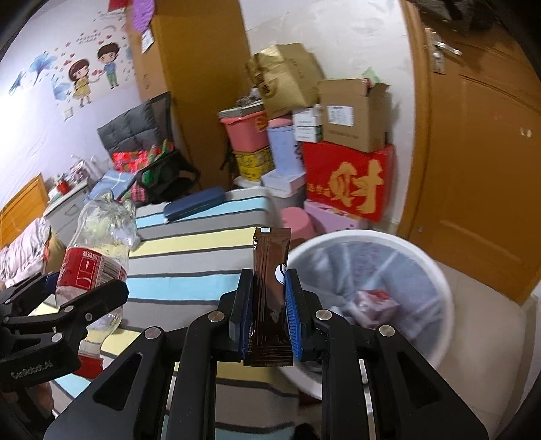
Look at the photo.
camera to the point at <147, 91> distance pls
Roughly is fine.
1002 mm

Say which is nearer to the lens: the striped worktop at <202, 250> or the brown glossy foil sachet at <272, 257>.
the brown glossy foil sachet

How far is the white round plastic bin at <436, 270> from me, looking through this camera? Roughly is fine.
197 mm

